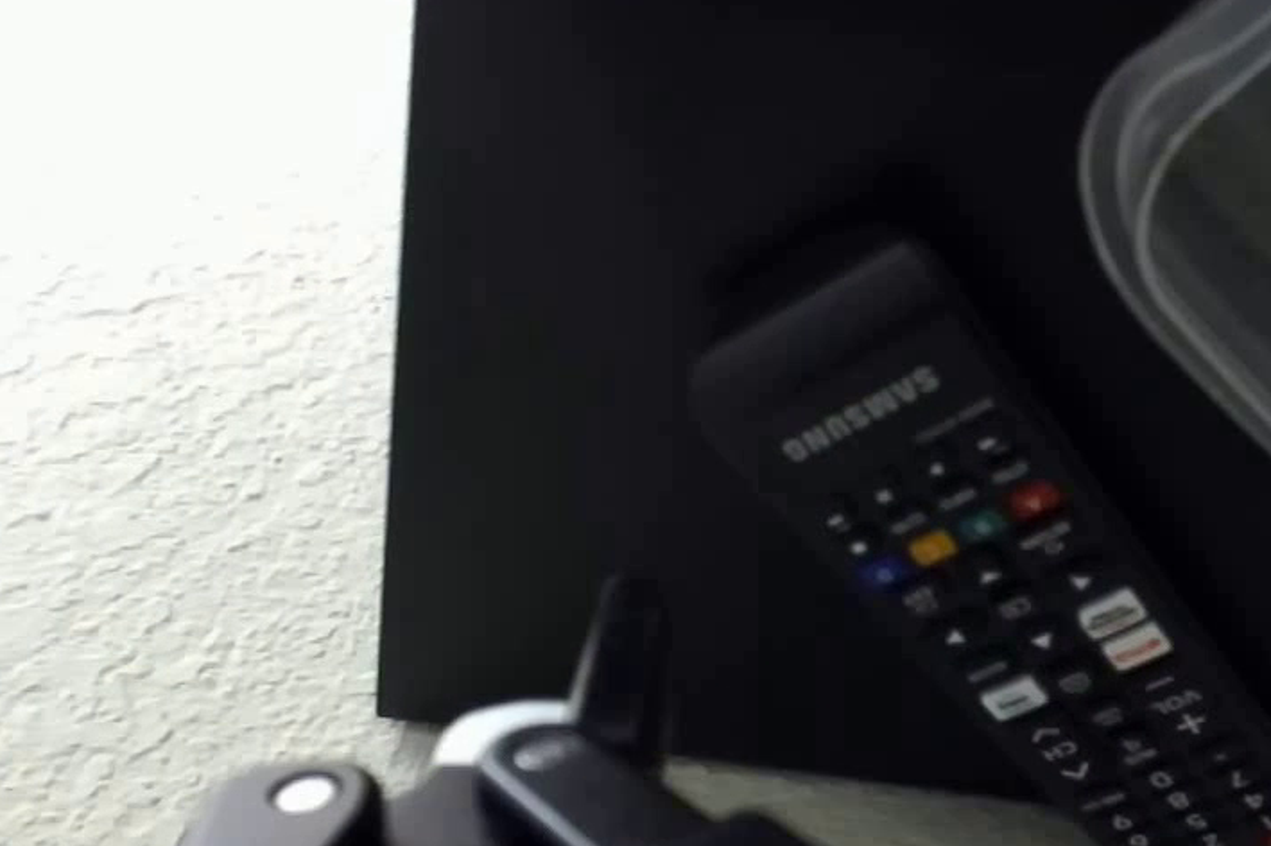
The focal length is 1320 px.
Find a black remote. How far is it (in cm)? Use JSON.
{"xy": [866, 409], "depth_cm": 19.1}
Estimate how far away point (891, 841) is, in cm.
28.0
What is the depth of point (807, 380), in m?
0.189
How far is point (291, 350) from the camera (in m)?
0.351
